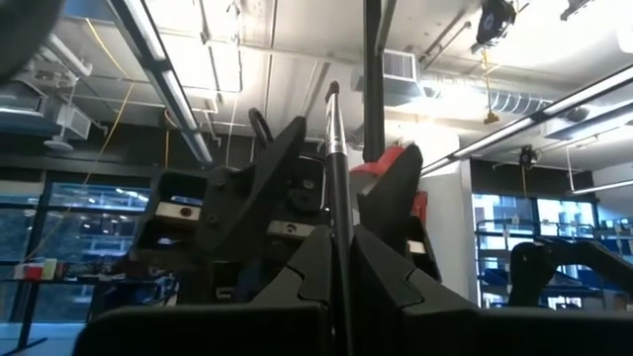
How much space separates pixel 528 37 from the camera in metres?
2.734

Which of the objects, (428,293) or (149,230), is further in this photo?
(149,230)

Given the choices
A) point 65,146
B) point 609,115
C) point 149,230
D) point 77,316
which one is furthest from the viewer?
point 65,146

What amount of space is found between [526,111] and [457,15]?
135.5 centimetres

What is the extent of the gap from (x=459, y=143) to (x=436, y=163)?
38.3cm

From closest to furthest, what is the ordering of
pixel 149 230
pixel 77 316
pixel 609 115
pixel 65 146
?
pixel 149 230
pixel 609 115
pixel 77 316
pixel 65 146

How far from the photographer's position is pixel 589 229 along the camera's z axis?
522.4 cm

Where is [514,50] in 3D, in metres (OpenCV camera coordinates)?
(1.793, -1.190, 2.896)

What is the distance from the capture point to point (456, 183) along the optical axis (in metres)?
4.512

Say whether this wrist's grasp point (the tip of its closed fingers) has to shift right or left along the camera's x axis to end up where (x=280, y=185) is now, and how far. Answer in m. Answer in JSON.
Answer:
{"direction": "left", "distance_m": 0.027}

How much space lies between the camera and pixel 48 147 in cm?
431.7

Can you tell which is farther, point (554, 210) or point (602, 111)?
point (554, 210)

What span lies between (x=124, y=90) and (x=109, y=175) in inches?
50.51

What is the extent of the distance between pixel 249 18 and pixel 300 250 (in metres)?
3.073

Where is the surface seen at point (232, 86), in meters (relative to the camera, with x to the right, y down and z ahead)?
(-0.960, -1.061, 3.584)

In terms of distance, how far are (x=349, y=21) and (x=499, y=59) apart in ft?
4.920

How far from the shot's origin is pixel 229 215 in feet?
0.569

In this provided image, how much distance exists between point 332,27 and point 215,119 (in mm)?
2164

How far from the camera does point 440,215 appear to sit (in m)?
4.381

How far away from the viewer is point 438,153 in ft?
13.951

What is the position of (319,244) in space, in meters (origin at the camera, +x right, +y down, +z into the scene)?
(0.000, 0.017, 0.088)

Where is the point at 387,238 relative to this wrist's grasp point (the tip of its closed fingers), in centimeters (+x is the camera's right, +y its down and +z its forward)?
(2.5, 1.1, 5.6)

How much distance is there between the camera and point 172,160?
458.0cm

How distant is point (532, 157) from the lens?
200.65 inches

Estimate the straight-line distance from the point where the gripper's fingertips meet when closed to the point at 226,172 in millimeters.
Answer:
98

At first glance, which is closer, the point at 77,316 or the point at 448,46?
the point at 448,46

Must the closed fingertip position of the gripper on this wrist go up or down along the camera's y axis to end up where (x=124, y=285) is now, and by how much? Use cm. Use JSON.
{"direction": "down", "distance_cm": 123.8}
